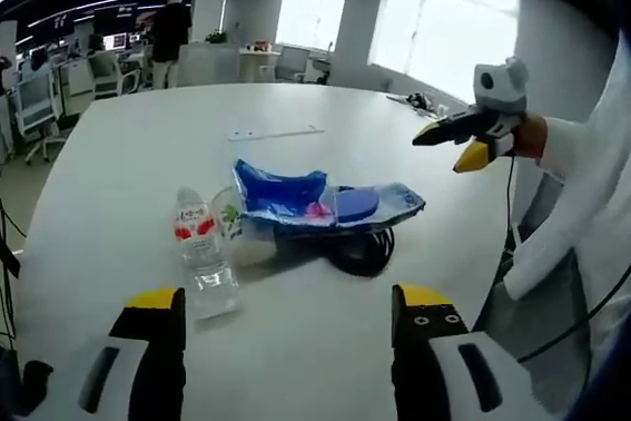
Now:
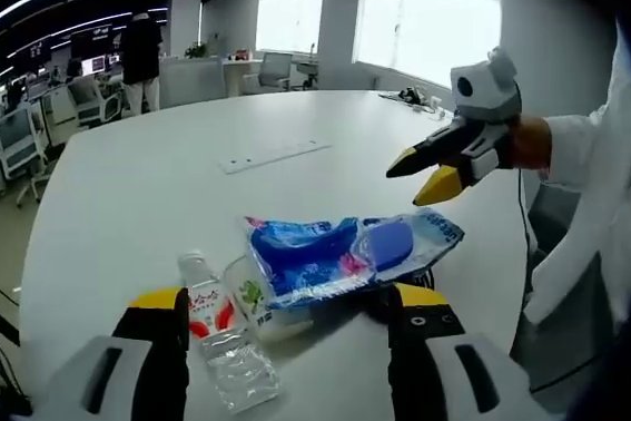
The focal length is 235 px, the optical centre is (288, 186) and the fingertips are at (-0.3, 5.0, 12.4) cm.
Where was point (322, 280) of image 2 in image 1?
[289, 214]
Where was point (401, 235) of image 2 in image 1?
[367, 198]
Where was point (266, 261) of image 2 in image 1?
[244, 184]
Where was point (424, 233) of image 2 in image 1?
[389, 200]
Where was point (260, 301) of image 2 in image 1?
[236, 220]
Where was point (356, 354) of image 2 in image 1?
[314, 289]
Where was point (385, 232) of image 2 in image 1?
[355, 195]
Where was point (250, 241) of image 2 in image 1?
[234, 168]
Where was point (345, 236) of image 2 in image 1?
[315, 187]
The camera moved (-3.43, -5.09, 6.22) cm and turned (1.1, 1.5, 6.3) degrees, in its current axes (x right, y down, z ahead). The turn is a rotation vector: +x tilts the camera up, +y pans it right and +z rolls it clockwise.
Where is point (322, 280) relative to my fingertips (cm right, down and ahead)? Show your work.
In image 1: (289, 214)
Lens distortion: too large to triangulate
Estimated depth: about 20.3 cm
Right of the camera: about 3.1 cm
Down from the camera: about 8.7 cm
Offset = (right, down, depth) - fingertips = (3.1, 8.7, 20.3) - (-0.3, 5.0, 12.4) = (3.4, 3.7, 7.9) cm
Would closing now pinch that exact spot? no
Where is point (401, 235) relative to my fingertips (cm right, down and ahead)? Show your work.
In image 1: (367, 198)
Lens distortion: too large to triangulate
Estimated depth: about 27.6 cm
Right of the camera: about 14.6 cm
Down from the camera: about 6.4 cm
Offset = (right, down, depth) - fingertips = (14.6, 6.4, 27.6) - (-0.3, 5.0, 12.4) = (14.9, 1.4, 15.2) cm
Would closing now pinch that exact spot? no
